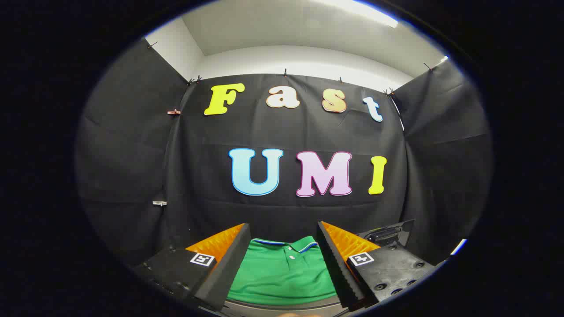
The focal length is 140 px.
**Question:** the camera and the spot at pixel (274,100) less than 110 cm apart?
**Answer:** yes

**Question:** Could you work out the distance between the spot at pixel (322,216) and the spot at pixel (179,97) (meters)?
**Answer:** Roughly 1.462 m in a straight line.

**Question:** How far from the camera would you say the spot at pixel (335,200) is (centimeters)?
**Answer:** Estimated at 83.7 cm.

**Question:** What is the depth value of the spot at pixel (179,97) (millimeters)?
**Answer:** The depth is 800 mm.

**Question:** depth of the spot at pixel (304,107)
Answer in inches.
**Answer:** Maybe 35.9 in.

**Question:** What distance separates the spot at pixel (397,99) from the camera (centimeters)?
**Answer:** It's about 95.0 cm away.

